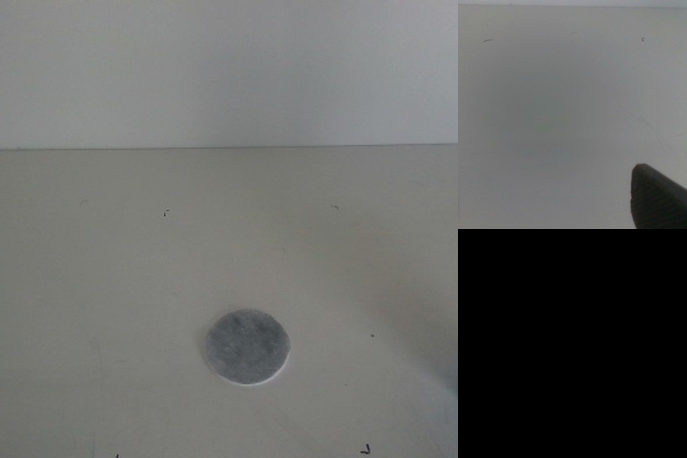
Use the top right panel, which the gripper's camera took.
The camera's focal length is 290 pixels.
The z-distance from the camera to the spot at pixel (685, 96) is 37.9 cm.
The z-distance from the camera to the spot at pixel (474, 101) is 33.9 cm.
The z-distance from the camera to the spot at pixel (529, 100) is 34.9 cm.
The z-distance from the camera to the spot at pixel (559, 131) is 31.4 cm.
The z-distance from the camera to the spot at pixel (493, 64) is 40.5 cm.
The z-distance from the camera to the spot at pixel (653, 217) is 10.3 cm.
